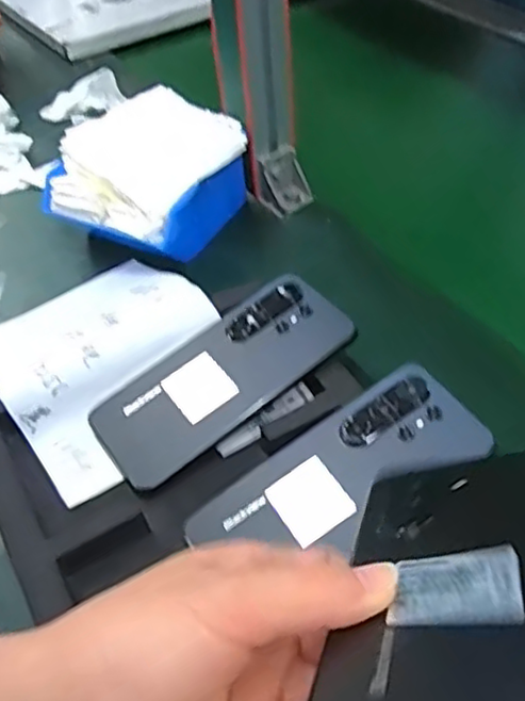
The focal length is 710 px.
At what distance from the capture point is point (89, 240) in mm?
619

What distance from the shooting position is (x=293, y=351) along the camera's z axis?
1.485ft

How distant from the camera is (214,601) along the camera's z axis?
0.202 m

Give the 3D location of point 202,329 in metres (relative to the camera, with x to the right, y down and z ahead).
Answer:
(-0.040, -0.014, 0.485)

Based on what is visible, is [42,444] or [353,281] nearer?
[42,444]

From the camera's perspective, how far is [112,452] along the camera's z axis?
449 mm

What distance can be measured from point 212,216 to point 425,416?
0.886 ft

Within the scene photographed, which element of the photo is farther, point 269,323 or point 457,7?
point 457,7

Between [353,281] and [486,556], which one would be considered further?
[353,281]

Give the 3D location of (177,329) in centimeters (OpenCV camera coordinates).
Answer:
(-5.7, -1.4, 48.7)

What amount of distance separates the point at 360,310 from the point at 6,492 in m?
0.272

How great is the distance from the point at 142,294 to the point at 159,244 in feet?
0.172

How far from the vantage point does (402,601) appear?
8.50 inches

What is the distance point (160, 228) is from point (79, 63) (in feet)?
1.431

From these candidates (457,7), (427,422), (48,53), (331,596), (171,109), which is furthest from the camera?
(457,7)

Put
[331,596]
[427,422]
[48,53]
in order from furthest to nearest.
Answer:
[48,53] > [427,422] > [331,596]

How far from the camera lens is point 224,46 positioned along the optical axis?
0.560 meters

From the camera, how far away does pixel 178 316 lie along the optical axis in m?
0.492

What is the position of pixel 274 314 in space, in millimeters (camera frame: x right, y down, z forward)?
(8, -23, 475)

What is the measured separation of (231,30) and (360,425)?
329 millimetres

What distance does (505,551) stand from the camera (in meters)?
0.226

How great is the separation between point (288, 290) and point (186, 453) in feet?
0.430

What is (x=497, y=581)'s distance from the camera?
0.213 m
